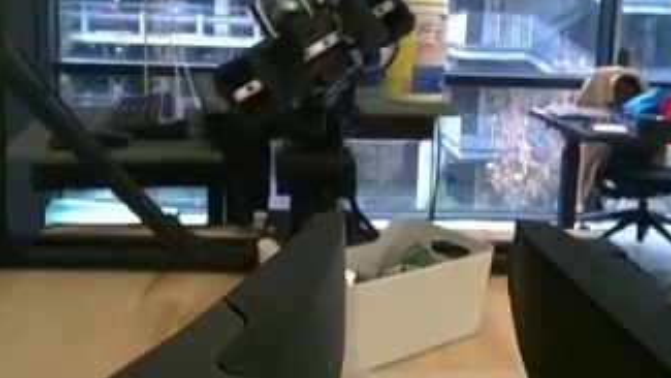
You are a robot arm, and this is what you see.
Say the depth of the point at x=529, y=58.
3.75 m
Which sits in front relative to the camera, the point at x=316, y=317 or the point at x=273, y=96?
the point at x=316, y=317
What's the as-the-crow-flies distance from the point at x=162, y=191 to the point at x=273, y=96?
0.63 m
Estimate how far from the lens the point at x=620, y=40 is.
3.74 m
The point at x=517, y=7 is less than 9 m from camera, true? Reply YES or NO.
YES
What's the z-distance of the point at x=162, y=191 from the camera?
1.16 m
